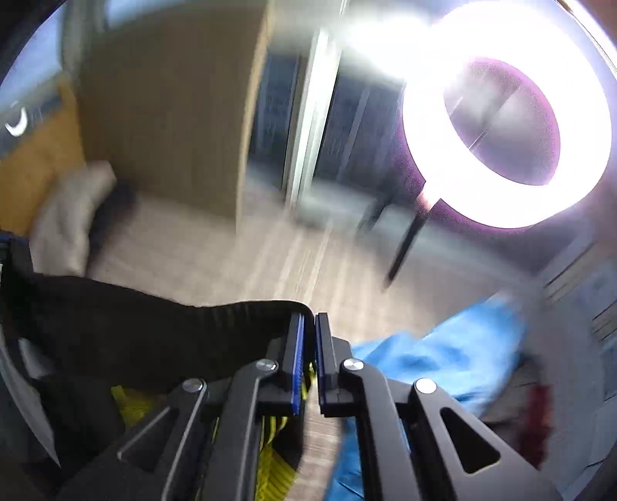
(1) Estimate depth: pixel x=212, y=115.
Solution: Pixel x=212, y=115 sits about 31 centimeters away.
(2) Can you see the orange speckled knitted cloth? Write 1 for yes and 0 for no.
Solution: 0
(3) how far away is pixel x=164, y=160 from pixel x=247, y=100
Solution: Estimated: 22 centimeters.
